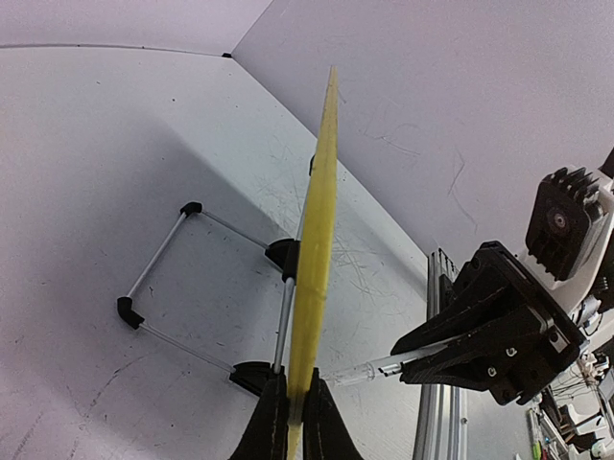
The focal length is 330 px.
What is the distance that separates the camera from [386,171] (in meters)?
0.753

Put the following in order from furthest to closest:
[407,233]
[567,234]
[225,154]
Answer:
[407,233] → [225,154] → [567,234]

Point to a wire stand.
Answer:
(158, 255)

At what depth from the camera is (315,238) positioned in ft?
0.209

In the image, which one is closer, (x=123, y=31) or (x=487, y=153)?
(x=123, y=31)

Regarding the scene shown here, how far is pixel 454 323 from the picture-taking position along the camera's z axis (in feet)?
0.518

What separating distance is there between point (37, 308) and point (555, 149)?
912 millimetres

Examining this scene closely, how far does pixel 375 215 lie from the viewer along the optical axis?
2.261 feet

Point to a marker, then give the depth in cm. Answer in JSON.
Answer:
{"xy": [369, 368], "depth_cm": 14.1}

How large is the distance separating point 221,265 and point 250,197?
133mm

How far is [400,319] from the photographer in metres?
0.477

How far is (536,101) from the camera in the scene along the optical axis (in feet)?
1.872

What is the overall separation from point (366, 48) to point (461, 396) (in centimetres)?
73.2

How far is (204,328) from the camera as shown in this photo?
25.4cm

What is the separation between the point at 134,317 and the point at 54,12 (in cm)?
44.3

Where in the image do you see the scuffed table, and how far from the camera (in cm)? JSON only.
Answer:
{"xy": [87, 144], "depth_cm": 28.0}

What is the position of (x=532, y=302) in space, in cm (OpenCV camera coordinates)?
(13.3, 4.4, 14.9)

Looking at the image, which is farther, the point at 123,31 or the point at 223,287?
the point at 123,31

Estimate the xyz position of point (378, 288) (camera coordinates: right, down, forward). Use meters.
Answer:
(0.124, 0.101, 0.493)

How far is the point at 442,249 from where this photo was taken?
0.762m
